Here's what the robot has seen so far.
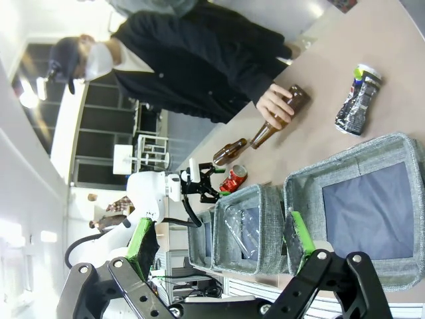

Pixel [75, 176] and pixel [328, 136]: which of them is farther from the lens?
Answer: That's pixel [75, 176].
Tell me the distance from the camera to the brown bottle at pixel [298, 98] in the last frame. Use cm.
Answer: Its depth is about 55 cm.
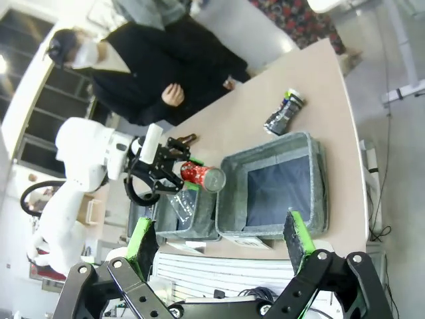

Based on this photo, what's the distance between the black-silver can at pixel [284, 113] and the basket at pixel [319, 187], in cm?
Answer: Estimated: 23 cm.
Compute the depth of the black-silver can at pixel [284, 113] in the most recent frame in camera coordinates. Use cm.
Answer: Approximately 61 cm.
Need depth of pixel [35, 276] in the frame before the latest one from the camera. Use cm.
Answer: 234 cm.
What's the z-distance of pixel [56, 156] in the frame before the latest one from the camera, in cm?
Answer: I'd say 461 cm.
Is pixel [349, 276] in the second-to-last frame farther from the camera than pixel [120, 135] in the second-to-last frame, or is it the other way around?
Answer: Probably pixel [120, 135] in the second-to-last frame.
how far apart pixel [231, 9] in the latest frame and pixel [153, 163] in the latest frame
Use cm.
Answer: The distance is about 252 cm.
